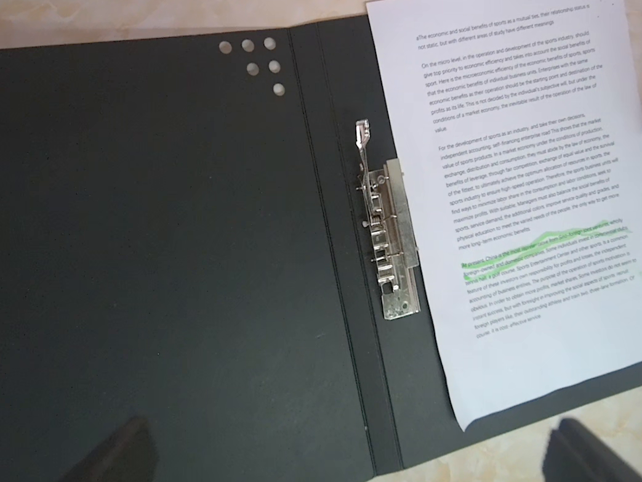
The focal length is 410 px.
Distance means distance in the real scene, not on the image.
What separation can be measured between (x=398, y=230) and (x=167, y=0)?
21.4 cm

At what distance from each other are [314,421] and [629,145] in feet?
1.04

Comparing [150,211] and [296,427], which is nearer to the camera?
[150,211]

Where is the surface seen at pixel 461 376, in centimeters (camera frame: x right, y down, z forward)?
(10.6, 9.4, 31.1)

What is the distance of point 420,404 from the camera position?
0.31m

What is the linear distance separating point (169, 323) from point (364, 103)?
193 millimetres

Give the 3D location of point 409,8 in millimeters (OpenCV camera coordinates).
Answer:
(65, -159, 286)

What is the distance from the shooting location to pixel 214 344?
293 mm

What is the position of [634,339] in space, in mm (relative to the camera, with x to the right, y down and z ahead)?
(255, 74, 324)

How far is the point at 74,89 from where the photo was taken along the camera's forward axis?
0.884 feet

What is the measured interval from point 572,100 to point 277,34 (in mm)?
230

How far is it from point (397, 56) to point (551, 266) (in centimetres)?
19.1

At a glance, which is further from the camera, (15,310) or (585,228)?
(585,228)

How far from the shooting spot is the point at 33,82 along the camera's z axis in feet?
0.88

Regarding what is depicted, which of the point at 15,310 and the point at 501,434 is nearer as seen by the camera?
the point at 15,310

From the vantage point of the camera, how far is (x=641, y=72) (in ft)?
1.01

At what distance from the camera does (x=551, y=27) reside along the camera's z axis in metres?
0.30

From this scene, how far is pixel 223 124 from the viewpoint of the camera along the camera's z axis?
27.9 centimetres

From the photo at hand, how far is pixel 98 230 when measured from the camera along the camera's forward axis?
27.9 centimetres

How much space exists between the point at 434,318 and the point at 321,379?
91 mm

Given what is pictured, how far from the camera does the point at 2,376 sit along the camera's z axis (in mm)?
280
